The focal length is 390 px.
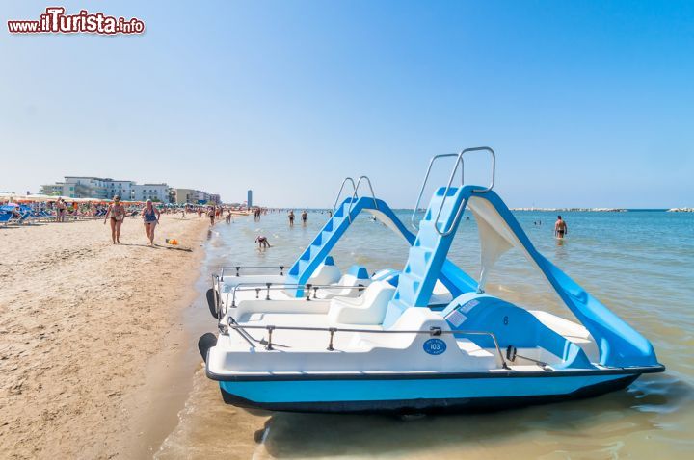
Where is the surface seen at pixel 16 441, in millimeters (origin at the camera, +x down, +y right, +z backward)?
(2064, -3221, -3820)

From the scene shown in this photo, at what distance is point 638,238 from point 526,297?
114 ft

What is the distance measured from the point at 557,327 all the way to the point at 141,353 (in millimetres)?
6763

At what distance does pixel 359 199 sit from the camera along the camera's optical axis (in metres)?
7.89

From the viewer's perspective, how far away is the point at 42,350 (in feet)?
18.9

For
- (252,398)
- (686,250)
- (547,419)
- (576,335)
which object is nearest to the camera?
(252,398)

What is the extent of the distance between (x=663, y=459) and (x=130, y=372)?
668 cm

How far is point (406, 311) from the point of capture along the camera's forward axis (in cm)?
498

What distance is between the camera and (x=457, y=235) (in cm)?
4312

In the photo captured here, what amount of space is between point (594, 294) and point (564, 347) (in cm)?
794

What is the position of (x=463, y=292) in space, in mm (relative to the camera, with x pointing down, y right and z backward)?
(1199, 2240, -7551)

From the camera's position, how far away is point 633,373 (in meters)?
5.02

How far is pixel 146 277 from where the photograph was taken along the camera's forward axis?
1151 cm

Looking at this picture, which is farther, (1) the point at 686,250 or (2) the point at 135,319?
(1) the point at 686,250

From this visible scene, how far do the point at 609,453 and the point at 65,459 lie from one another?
18.4 feet

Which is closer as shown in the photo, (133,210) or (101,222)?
(101,222)

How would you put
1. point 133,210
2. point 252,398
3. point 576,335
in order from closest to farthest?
point 252,398 < point 576,335 < point 133,210

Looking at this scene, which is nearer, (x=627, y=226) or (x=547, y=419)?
(x=547, y=419)

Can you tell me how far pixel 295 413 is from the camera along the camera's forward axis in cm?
477

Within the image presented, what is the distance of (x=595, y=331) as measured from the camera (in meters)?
5.20

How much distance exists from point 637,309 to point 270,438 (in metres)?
10.1

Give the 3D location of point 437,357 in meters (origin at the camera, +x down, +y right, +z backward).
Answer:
(1.45, 1.02, -4.45)

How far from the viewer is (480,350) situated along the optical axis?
16.3ft
